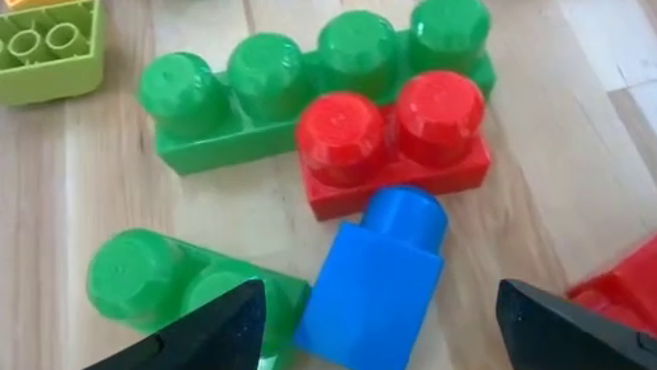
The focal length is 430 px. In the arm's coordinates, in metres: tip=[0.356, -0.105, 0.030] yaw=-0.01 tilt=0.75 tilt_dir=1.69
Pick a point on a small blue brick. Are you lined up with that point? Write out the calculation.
Small blue brick: at (373, 294)
Spot straight below the gripper: (389, 306)
Error right in the picture ≈ -0.004 m
Error up in the picture ≈ 0.004 m
Picture right, in the arm's axes = (cos(yaw), sin(yaw)) = (cos(-0.01), sin(-0.01)) = (1.000, -0.010)
Picture up, in the arm's axes = (-sin(yaw), cos(yaw)) = (0.010, 1.000)
Move = error right × picture right + error up × picture up = -0.004 × (1.000, -0.010) + 0.004 × (0.010, 1.000) = (-0.004, 0.004) m
Goal = tip + move = (0.356, -0.105) + (-0.004, 0.004) = (0.352, -0.101) m
Length of the move = √((-0.004)² + 0.004²) = 0.006 m
Lined up (within 0.02 m)? 0.006 < 0.02, so yes
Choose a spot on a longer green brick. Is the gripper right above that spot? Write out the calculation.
Longer green brick: at (307, 84)
Spot straight below the gripper: (389, 306)
Error right in the picture ≈ -0.025 m
Error up in the picture ≈ 0.077 m
Picture right, in the arm's axes = (cos(yaw), sin(yaw)) = (cos(-0.01), sin(-0.01)) = (1.000, -0.010)
Picture up, in the arm's axes = (-sin(yaw), cos(yaw)) = (0.010, 1.000)
Move = error right × picture right + error up × picture up = -0.025 × (1.000, -0.010) + 0.077 × (0.010, 1.000) = (-0.024, 0.077) m
Goal = tip + move = (0.356, -0.105) + (-0.024, 0.077) = (0.332, -0.028) m
Length of the move = √((-0.024)² + 0.077²) = 0.081 m
Lined up (within 0.02 m)? 0.081 ≥ 0.02, so no
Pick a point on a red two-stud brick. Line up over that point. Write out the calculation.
Red two-stud brick: at (392, 137)
Spot straight below the gripper: (389, 306)
Error right in the picture ≈ 0.003 m
Error up in the picture ≈ 0.057 m
Picture right, in the arm's axes = (cos(yaw), sin(yaw)) = (cos(-0.01), sin(-0.01)) = (1.000, -0.010)
Picture up, in the arm's axes = (-sin(yaw), cos(yaw)) = (0.010, 1.000)
Move = error right × picture right + error up × picture up = 0.003 × (1.000, -0.010) + 0.057 × (0.010, 1.000) = (0.004, 0.057) m
Goal = tip + move = (0.356, -0.105) + (0.004, 0.057) = (0.360, -0.048) m
Length of the move = √(0.004² + 0.057²) = 0.057 m
Lined up to begin with (within 0.02 m)? 0.057 ≥ 0.02, so no
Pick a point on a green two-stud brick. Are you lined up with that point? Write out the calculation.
Green two-stud brick: at (169, 281)
Spot straight below the gripper: (389, 306)
Error right in the picture ≈ -0.062 m
Error up in the picture ≈ 0.008 m
Picture right, in the arm's axes = (cos(yaw), sin(yaw)) = (cos(-0.01), sin(-0.01)) = (1.000, -0.010)
Picture up, in the arm's axes = (-sin(yaw), cos(yaw)) = (0.010, 1.000)
Move = error right × picture right + error up × picture up = -0.062 × (1.000, -0.010) + 0.008 × (0.010, 1.000) = (-0.062, 0.009) m
Goal = tip + move = (0.356, -0.105) + (-0.062, 0.009) = (0.294, -0.096) m
Length of the move = √((-0.062)² + 0.009²) = 0.063 m
Lined up (within 0.02 m)? 0.063 ≥ 0.02, so no
